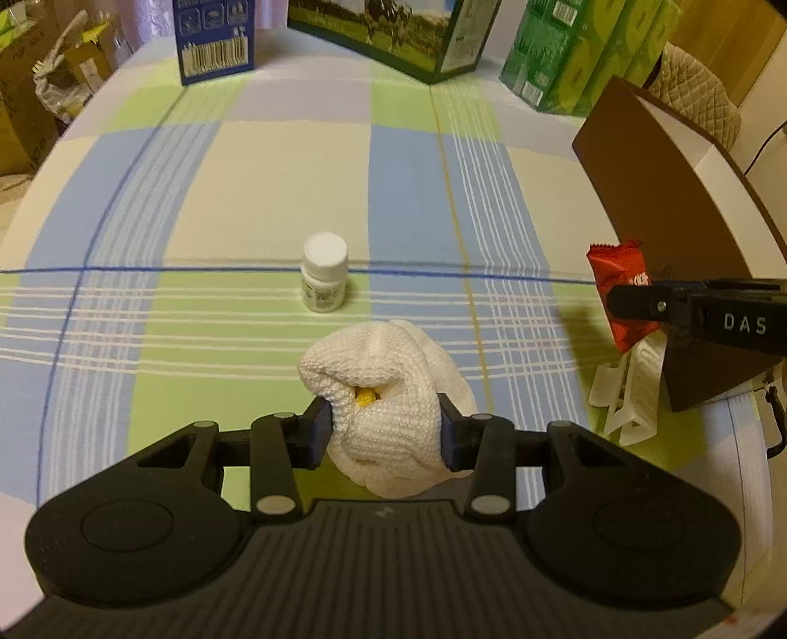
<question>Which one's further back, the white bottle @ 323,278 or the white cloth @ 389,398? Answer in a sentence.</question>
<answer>It's the white bottle.</answer>
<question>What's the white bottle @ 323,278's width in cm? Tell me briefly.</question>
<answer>About 2.6 cm across.</answer>
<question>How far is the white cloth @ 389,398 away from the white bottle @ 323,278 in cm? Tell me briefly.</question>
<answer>Close to 9.3 cm.</answer>
